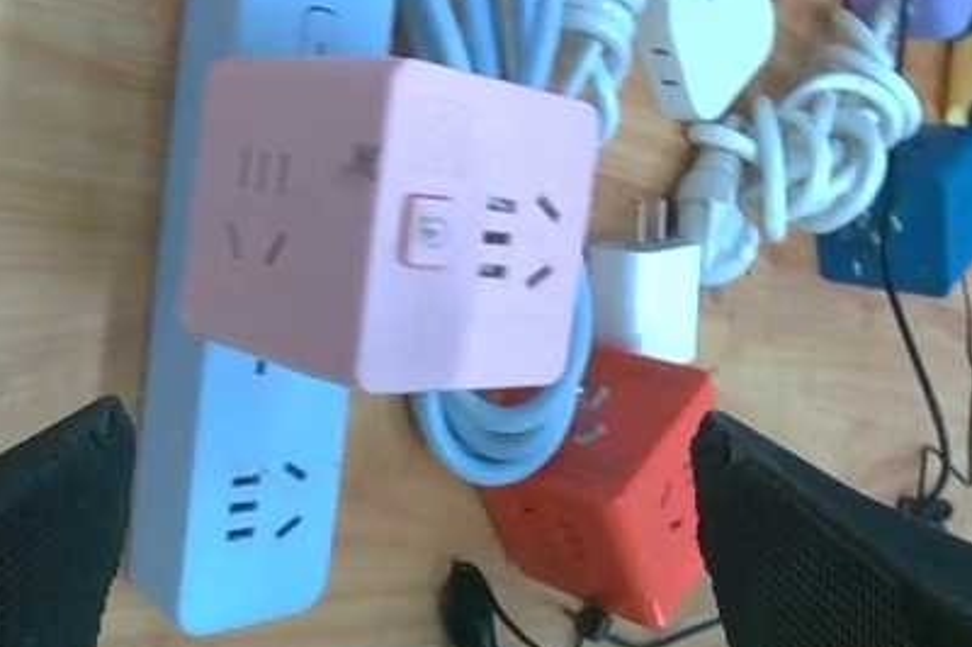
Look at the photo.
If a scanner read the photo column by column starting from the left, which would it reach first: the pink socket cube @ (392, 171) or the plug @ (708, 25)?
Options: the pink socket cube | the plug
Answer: the pink socket cube
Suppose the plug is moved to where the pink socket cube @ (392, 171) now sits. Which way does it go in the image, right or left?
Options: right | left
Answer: left
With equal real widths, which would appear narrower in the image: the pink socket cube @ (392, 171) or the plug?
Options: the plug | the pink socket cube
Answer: the plug
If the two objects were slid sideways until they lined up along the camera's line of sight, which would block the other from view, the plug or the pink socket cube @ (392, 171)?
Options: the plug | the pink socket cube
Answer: the pink socket cube
